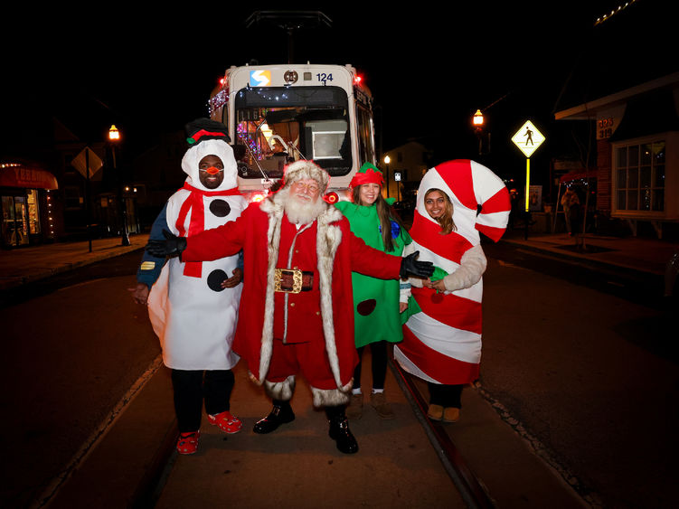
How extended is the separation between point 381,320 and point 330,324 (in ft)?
2.31

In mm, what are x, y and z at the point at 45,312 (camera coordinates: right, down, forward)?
(-4732, 932, 8266)

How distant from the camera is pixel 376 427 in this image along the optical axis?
3.85 meters

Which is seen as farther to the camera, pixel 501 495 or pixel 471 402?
pixel 471 402

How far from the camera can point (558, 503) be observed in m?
2.80

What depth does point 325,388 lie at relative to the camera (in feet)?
11.3

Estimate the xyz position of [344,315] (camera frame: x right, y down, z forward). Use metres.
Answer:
(0.03, 0.40, 3.35)

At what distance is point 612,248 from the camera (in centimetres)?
1424

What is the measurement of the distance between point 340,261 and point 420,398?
1621 millimetres

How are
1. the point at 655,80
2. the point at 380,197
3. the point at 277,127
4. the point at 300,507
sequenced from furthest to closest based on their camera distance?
the point at 655,80 > the point at 277,127 > the point at 380,197 > the point at 300,507

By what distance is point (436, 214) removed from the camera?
3.69m

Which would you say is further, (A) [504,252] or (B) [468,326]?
(A) [504,252]

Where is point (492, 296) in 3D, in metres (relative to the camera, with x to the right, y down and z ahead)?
(2.54, 0.71, 8.53)

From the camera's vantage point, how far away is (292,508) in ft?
9.26

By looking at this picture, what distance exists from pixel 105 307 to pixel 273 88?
447 cm

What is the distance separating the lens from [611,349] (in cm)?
561

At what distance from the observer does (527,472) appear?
3.12 meters

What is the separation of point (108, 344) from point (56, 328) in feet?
4.56

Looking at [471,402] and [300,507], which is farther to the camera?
[471,402]

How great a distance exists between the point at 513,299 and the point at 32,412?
22.1ft

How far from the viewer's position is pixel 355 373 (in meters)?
4.06

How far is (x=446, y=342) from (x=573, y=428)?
1129 mm

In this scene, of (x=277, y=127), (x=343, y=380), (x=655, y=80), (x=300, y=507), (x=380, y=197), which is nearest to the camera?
(x=300, y=507)
